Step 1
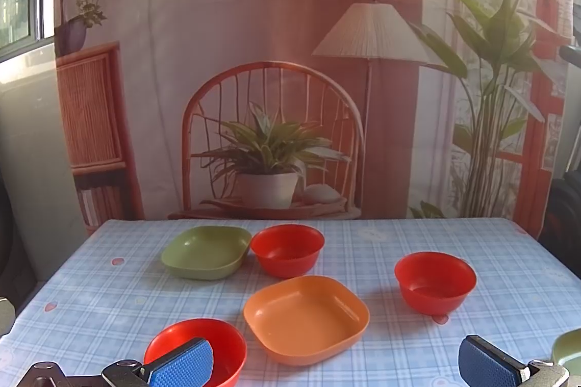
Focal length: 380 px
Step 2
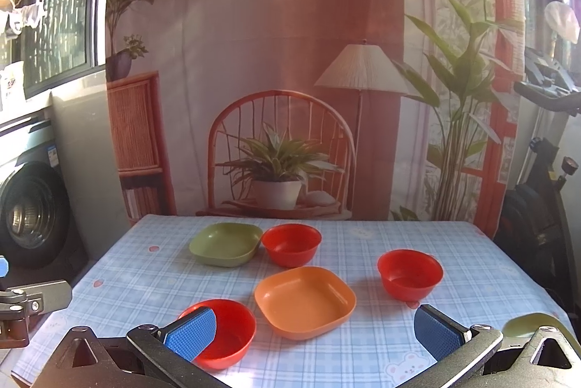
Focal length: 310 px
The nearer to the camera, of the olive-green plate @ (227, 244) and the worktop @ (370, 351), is the worktop.
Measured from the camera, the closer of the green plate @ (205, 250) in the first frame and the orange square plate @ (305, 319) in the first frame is the orange square plate.
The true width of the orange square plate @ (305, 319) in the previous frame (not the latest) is 5.6 inches.
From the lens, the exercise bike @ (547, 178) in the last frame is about 29.1 inches away.
